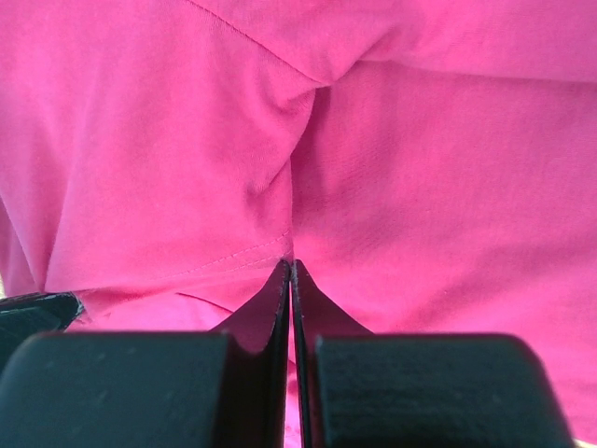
Pixel column 285, row 64 is at a depth of 13.2 cm.
The scene depth at pixel column 295, row 228 is 17.2 cm.
Of pixel column 100, row 147 and pixel column 204, row 304, the camera is closer to pixel column 100, row 147.
